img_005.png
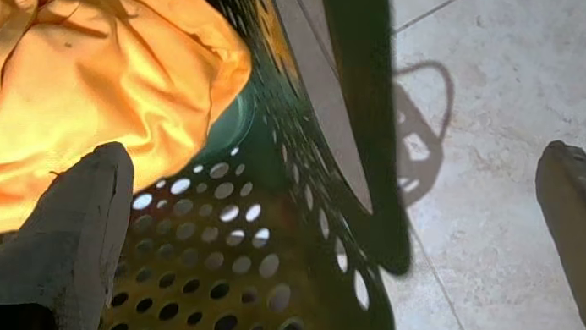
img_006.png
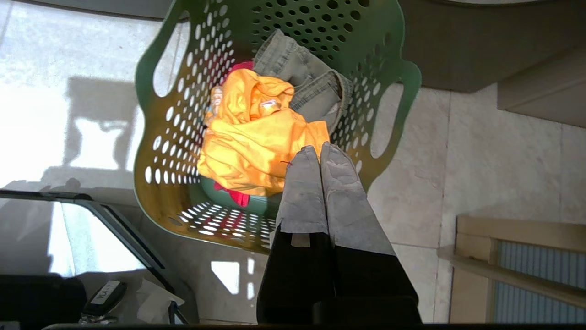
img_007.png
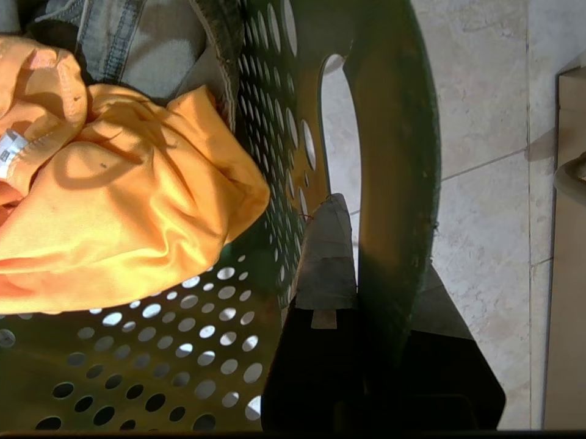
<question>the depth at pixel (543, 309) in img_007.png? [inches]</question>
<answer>25.5</answer>
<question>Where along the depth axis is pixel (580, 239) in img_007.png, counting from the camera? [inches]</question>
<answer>20.5</answer>
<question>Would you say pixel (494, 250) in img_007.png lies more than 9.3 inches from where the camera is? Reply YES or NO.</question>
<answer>YES</answer>
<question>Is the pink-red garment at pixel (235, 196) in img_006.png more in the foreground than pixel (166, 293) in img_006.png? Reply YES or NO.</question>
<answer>NO</answer>
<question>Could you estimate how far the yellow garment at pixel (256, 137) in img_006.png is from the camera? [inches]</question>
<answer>18.8</answer>
